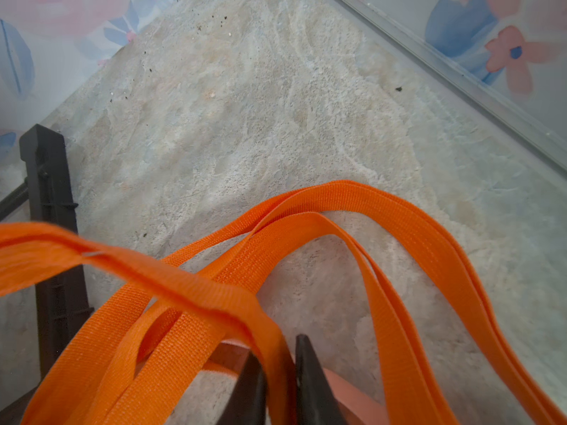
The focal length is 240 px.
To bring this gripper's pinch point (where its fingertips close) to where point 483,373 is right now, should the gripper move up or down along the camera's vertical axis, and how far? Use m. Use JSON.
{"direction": "down", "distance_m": 0.029}

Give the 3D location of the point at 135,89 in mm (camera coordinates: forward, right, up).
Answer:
(276, -170, 133)

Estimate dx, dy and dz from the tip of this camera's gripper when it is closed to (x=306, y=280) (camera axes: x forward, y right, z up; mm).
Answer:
(70, 15, 7)

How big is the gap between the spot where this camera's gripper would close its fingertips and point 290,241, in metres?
0.071

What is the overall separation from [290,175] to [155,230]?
0.421ft

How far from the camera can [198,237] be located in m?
0.198

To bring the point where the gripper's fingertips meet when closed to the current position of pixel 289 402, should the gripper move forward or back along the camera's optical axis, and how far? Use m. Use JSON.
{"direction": "back", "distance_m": 0.018}

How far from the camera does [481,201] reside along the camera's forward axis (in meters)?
0.149

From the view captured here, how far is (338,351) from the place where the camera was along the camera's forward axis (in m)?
0.146

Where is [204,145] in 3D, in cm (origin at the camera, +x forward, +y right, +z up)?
(22.2, -7.3, 5.8)

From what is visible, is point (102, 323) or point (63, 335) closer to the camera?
point (102, 323)

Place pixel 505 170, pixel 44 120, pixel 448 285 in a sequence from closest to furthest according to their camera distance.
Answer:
pixel 448 285 → pixel 505 170 → pixel 44 120

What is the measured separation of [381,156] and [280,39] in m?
0.152

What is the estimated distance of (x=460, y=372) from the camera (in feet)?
0.422

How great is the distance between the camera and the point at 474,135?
162 mm

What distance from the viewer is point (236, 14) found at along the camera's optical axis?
0.858 feet

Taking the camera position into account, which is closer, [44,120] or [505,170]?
[505,170]

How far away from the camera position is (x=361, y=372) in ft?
0.457

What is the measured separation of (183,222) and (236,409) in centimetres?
16.8

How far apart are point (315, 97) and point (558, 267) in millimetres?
187

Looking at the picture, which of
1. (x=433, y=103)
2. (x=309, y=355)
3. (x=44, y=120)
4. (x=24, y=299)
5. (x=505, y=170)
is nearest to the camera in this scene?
(x=309, y=355)

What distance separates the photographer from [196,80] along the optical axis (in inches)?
9.85

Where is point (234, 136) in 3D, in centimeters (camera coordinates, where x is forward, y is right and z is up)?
(21.6, -4.4, 6.4)

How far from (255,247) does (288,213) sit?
29mm

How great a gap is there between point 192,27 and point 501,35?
295 millimetres

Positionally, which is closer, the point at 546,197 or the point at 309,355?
the point at 309,355

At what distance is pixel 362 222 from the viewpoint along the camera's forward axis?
0.527ft
